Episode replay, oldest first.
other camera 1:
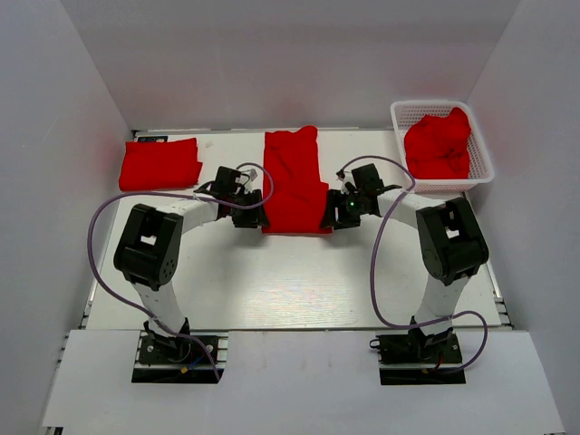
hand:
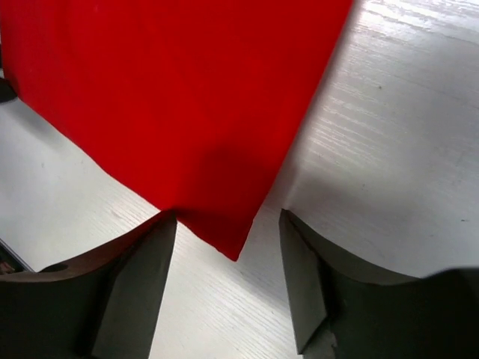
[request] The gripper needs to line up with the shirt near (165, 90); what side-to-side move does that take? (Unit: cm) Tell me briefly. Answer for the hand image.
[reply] Should be 3 centimeters left.
